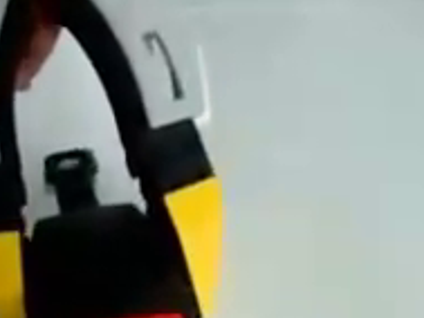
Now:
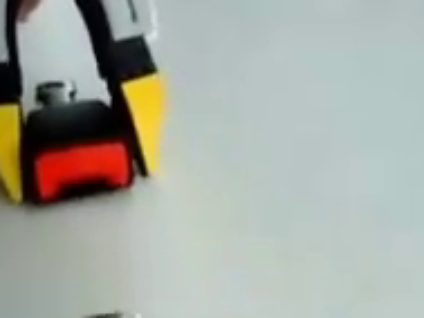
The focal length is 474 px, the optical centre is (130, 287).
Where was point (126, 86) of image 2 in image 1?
[170, 198]
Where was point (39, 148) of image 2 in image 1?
[41, 304]
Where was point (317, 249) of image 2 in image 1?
out of view
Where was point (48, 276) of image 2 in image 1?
out of view
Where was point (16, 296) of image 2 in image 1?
out of view
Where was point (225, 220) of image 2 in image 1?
out of view
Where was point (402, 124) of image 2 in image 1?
out of view
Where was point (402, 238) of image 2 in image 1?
out of view
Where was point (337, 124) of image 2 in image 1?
out of view
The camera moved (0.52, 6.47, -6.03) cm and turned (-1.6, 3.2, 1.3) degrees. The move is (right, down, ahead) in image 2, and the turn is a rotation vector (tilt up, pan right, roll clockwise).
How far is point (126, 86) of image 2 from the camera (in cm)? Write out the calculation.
Same point in image 1: (170, 198)
Lens distortion: too large to triangulate
Depth ≈ 21.3 cm
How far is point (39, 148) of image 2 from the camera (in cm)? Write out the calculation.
Same point in image 1: (41, 304)
Lens distortion: too large to triangulate
Depth ≈ 20.5 cm
